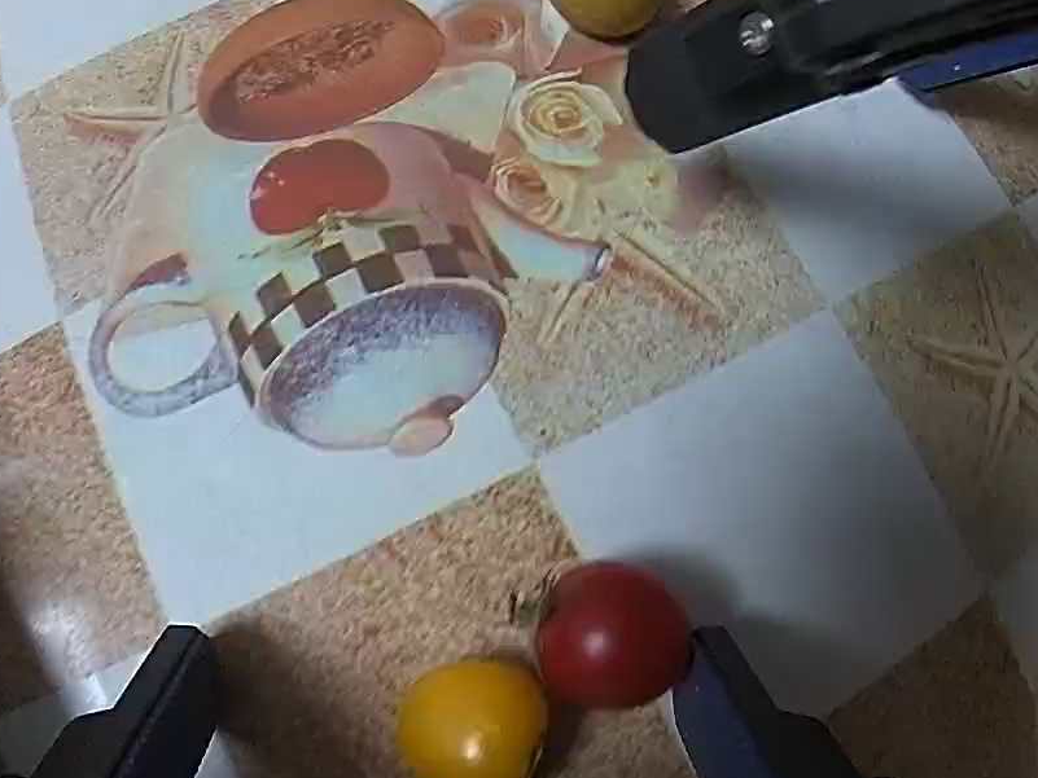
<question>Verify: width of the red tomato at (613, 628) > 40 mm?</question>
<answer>nope</answer>
